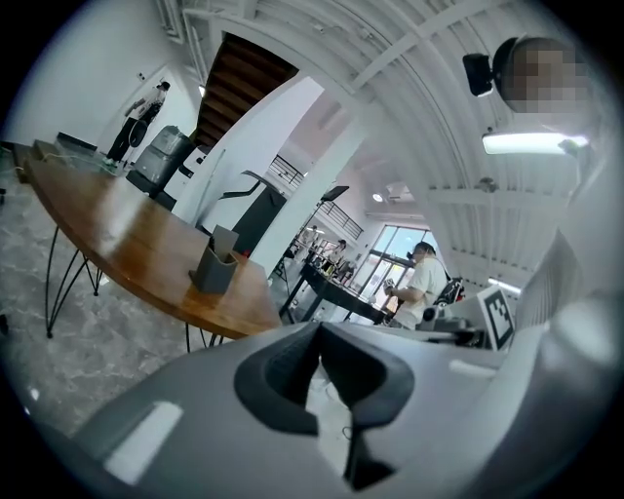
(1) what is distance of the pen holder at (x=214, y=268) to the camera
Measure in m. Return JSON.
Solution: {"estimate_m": 0.32}
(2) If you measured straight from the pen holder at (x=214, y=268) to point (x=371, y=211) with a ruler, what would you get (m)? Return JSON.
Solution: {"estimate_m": 8.39}
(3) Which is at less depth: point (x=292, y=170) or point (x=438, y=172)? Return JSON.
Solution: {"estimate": "point (x=438, y=172)"}
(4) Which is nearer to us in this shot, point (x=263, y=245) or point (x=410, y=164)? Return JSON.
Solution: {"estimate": "point (x=263, y=245)"}
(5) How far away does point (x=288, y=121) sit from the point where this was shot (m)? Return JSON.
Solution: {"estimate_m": 2.06}
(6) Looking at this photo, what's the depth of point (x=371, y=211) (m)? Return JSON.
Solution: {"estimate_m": 7.68}
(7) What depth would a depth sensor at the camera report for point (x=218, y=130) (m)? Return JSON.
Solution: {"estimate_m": 1.98}
